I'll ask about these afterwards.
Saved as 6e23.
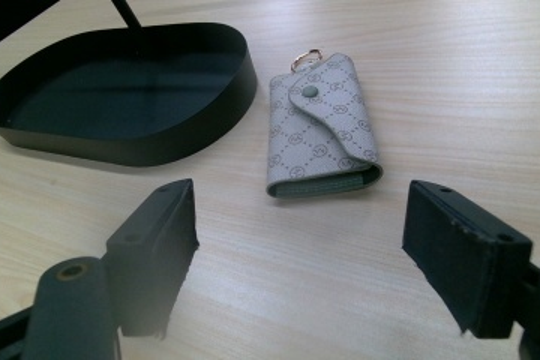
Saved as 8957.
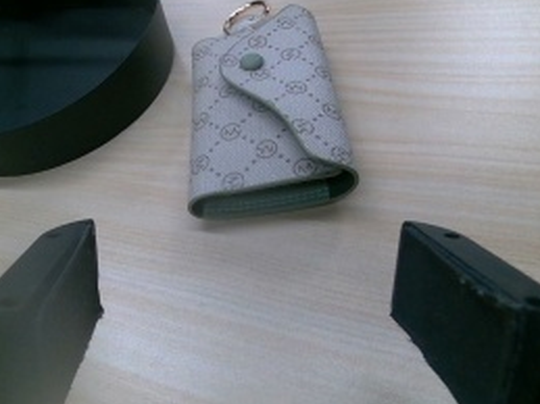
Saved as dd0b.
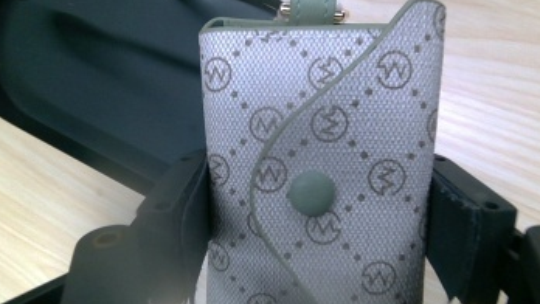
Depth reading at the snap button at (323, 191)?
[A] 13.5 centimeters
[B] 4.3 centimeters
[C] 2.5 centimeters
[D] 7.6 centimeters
[D]
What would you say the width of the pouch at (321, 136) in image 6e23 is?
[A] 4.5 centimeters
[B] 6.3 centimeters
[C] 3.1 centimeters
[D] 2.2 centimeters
[B]
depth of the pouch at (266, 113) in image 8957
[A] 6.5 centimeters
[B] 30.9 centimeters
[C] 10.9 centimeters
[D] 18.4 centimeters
[D]
